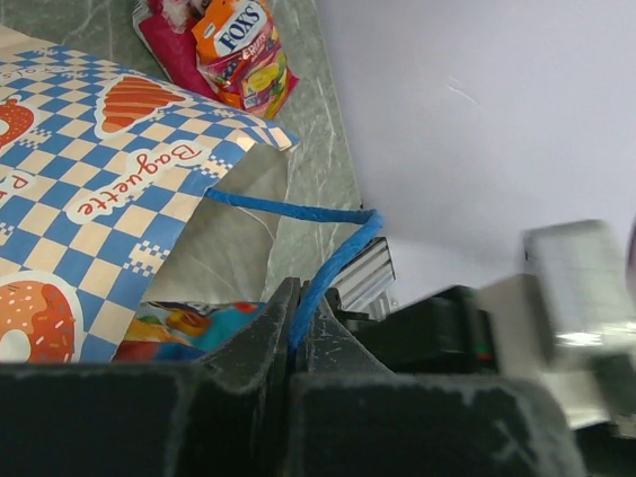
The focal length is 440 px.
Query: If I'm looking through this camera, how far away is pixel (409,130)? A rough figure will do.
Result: roughly 78 centimetres
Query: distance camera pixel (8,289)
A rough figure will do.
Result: roughly 17 centimetres
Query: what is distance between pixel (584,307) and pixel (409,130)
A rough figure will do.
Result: roughly 68 centimetres
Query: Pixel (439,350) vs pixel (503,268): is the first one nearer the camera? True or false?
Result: true
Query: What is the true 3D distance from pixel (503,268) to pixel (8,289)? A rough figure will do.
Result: roughly 75 centimetres
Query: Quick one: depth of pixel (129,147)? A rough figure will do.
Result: roughly 21 centimetres
